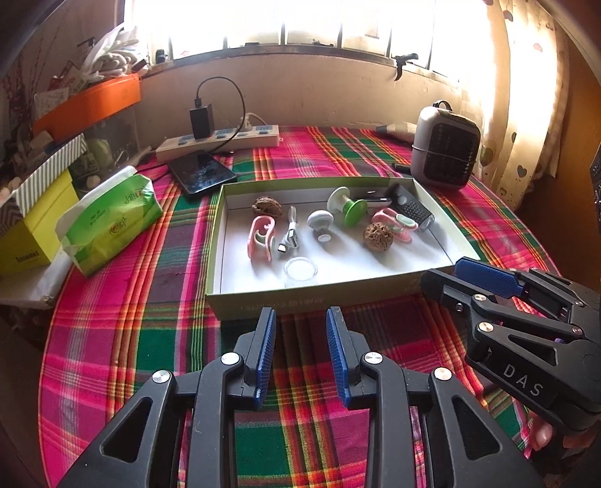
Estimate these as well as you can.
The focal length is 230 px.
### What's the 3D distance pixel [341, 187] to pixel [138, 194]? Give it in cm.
23.8 cm

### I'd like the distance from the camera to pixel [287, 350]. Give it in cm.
15.6 cm

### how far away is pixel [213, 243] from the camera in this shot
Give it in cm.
18.1 cm

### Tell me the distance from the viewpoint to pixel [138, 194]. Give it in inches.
8.7 in

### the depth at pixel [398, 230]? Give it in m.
0.237 m

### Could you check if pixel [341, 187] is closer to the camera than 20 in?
Yep

